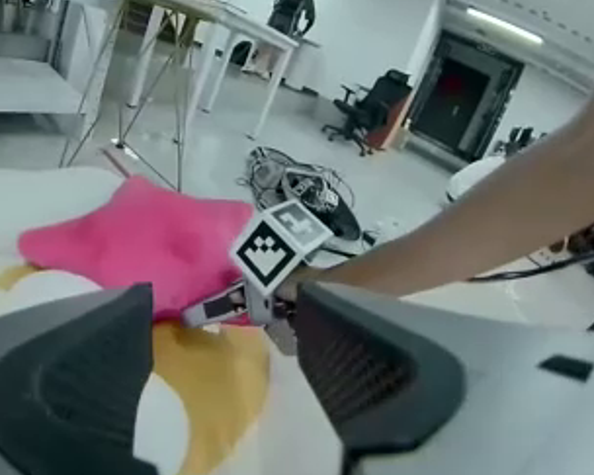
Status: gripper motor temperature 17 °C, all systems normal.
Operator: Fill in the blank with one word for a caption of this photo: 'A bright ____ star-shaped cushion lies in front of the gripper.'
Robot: Pink
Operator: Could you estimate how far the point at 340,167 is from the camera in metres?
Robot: Somewhere near 2.55 metres.
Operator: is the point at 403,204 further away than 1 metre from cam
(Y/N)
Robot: Y
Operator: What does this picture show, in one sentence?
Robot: A close-up view from a gripper shows a pink star-shaped soft object on a white and yellow surface, with an arm reaching in beside a cube bearing black-and-white markers, and an office chair and tables in the room behind.
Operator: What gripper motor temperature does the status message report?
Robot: 17 °C
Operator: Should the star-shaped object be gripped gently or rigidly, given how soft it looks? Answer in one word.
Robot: Gently
